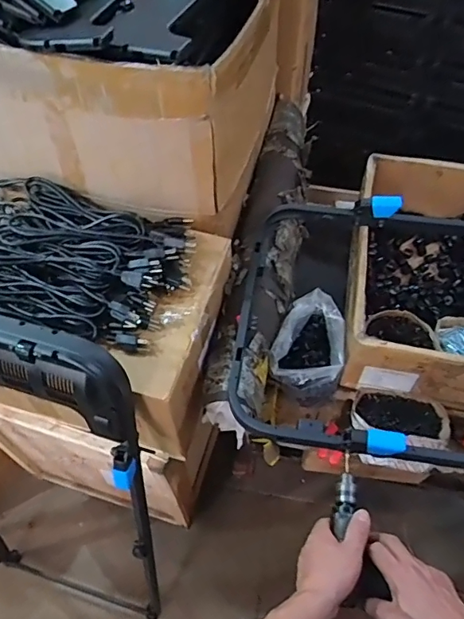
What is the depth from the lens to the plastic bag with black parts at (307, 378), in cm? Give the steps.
Edges: (312, 290), (311, 405)
Real span parallel to the image plane ≈ 22.5 cm
Apparent span = √((312 - 311)² + (405 - 290)²) = 115 px
Focal length ≈ 490 px
Depth = focal length × real span / apparent span = 490 × 22.5 / 115 = 95.9 cm
